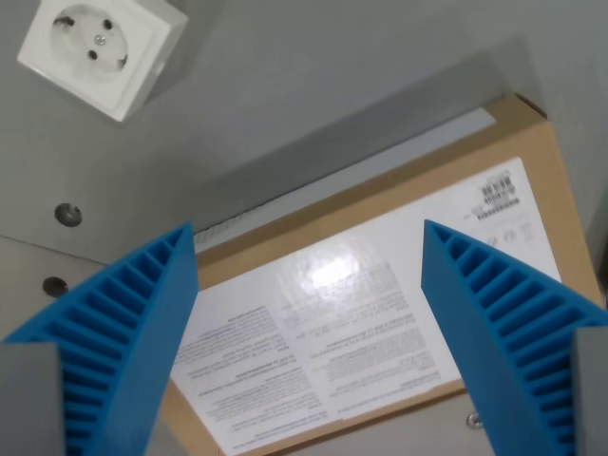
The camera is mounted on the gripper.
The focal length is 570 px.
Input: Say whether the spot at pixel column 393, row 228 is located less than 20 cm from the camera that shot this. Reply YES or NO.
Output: NO
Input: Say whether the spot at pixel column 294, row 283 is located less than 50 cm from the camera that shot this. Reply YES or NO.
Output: YES
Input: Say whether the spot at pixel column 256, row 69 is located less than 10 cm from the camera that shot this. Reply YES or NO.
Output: NO
